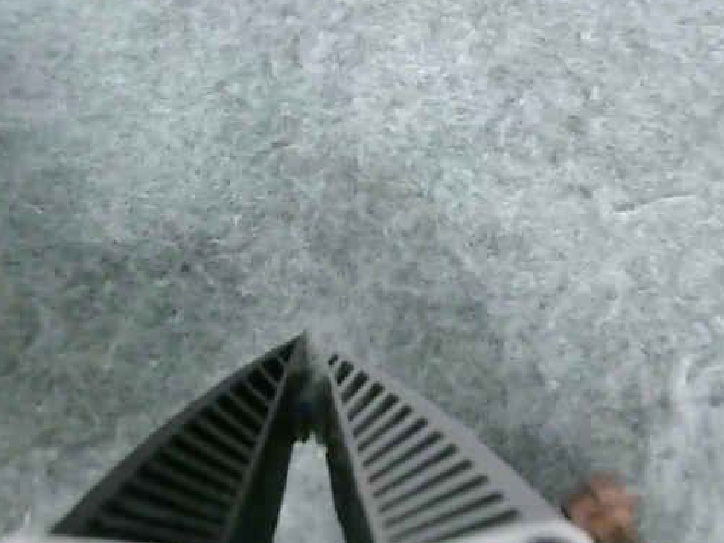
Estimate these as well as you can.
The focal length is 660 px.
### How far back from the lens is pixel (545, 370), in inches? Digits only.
7.1

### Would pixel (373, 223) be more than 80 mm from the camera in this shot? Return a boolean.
True

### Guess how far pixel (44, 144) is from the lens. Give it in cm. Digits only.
18.2

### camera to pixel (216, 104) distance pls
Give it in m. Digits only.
0.192

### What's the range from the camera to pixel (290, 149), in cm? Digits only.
18.9

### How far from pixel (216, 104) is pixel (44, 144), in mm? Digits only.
50

